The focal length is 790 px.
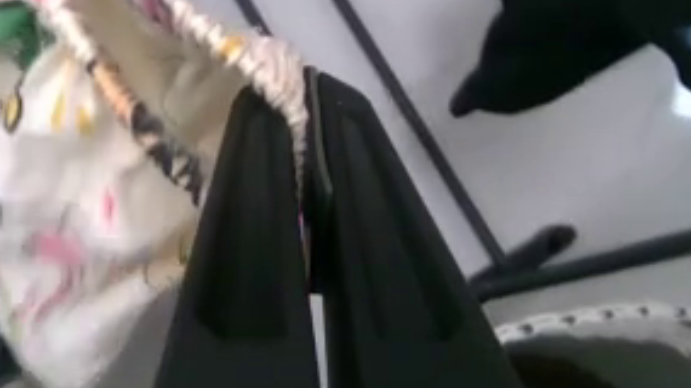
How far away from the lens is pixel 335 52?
1162mm

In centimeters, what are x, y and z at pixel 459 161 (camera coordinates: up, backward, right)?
(5.0, -119.7, 16.4)

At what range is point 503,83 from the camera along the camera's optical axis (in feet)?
2.647

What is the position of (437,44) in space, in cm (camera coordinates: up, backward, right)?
(23.3, -123.3, 13.9)

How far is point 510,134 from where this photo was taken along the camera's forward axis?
1238 mm

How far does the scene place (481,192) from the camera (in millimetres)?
1196

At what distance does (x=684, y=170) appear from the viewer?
1.319 m

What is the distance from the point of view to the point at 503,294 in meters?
1.061

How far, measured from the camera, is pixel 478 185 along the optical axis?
3.934ft

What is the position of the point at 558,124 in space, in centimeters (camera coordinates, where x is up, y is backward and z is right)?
(11.0, -126.9, 32.5)

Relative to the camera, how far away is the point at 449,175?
3.878ft

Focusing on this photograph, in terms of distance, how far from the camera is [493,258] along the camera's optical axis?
117.8 cm
